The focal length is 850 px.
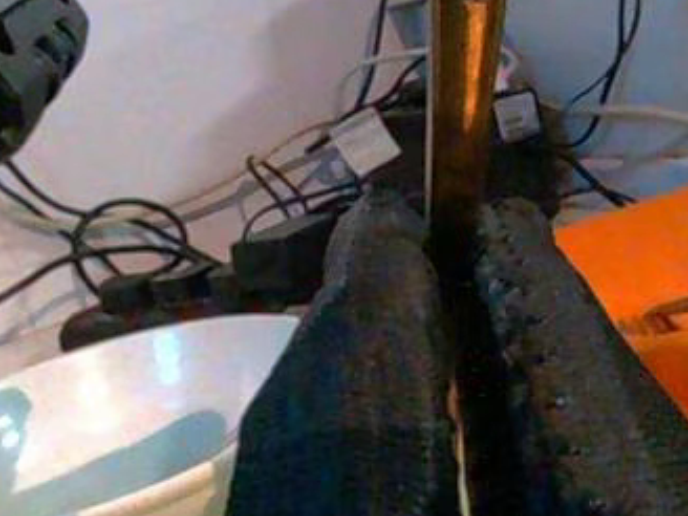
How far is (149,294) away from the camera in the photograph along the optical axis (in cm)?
58.1

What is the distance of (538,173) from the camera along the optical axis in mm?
622

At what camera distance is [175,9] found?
0.725 m

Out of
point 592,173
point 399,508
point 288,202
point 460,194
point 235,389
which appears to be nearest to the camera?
point 399,508

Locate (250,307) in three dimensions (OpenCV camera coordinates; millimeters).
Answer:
(-57, 29, 527)

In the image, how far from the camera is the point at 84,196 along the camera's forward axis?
70.9 cm

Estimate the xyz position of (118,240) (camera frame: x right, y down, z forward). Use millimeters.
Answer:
(-187, -16, 711)

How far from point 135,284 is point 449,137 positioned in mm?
525

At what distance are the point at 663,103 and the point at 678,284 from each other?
22.9 cm

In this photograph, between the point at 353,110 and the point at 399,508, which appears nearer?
the point at 399,508

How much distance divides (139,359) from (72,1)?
199mm

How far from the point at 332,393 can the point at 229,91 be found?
720 mm

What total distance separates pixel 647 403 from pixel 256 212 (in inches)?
28.44

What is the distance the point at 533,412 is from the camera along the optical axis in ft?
0.217

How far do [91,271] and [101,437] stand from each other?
0.396m

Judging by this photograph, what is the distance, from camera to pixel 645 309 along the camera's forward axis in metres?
0.364

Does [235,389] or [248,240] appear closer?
[235,389]

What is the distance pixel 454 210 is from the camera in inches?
3.55

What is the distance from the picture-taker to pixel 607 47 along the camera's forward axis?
0.584m

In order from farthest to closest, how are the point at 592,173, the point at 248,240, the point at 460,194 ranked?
the point at 592,173 > the point at 248,240 > the point at 460,194

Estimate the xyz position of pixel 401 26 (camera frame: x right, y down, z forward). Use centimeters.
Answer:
(5.6, -22.8, 80.6)

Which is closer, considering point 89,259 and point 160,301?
point 160,301

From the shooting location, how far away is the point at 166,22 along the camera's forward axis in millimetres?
724
